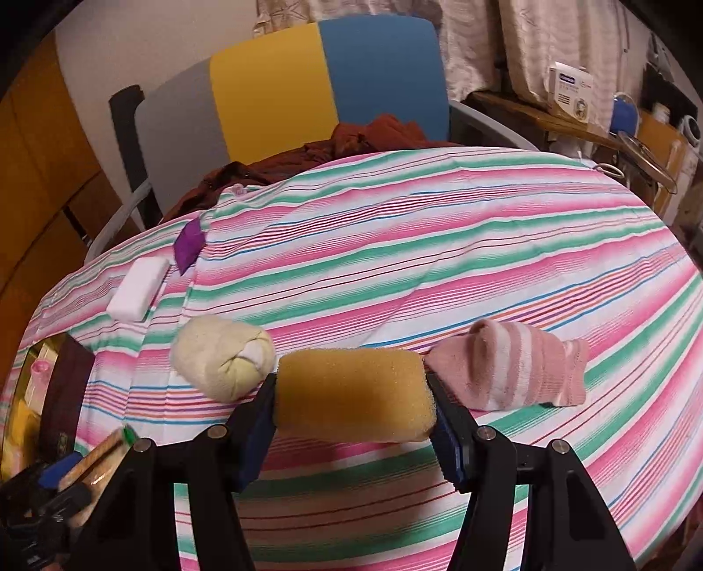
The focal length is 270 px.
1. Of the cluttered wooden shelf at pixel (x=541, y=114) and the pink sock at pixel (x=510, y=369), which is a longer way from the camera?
It would be the cluttered wooden shelf.
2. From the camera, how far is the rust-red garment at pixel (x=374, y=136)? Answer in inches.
It's roughly 14.4 inches from the lens.
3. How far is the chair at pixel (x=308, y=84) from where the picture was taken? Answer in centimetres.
The depth is 60.0 centimetres.
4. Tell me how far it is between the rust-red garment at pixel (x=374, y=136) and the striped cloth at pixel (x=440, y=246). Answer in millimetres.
That's roughly 252 millimetres.
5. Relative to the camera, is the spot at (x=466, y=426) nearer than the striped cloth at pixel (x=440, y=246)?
yes
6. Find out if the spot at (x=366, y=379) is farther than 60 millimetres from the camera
yes
